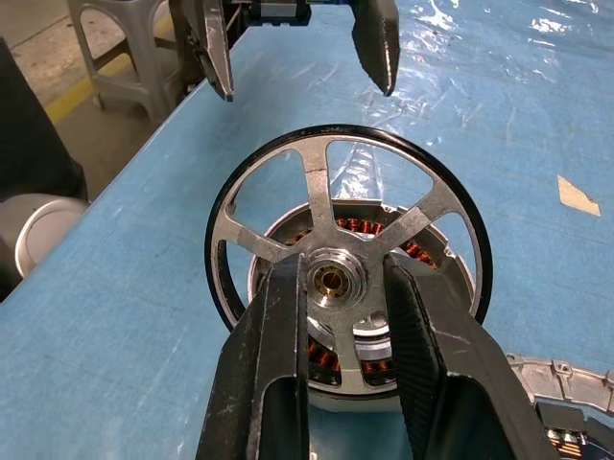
Query: Need to know if pixel column 344, row 346 is further from the camera than pixel column 582, row 236. Reply YES or NO.
Result: NO.
Query: Estimate, in the real 3D scene, the distance from pixel column 582, row 236 to pixel column 344, row 346. Use mm. A rough figure will do.
Result: 211 millimeters.
Query: Is the distance from the camera to pixel column 373, row 380 smaller than the distance from the camera to pixel column 112, row 190? Reply YES or NO.
Result: YES.
Query: Which is nearer to us in this shot, pixel column 466, row 279 or pixel column 460, row 140?
Result: Pixel column 466, row 279.
Query: Are the camera and pixel column 98, row 246 separated by more than 96 millimeters? Reply YES or NO.
Result: YES.
